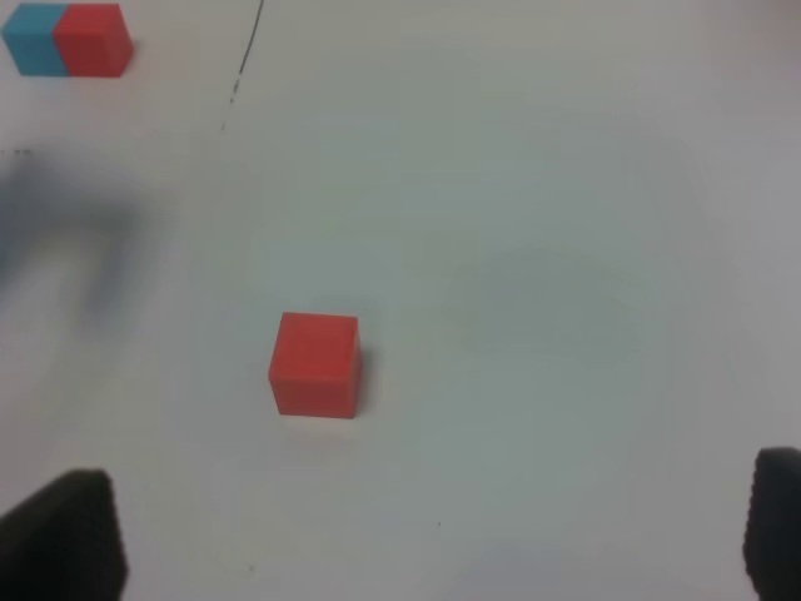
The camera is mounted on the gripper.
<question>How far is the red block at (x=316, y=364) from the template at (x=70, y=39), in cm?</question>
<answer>I get 32.2cm.</answer>
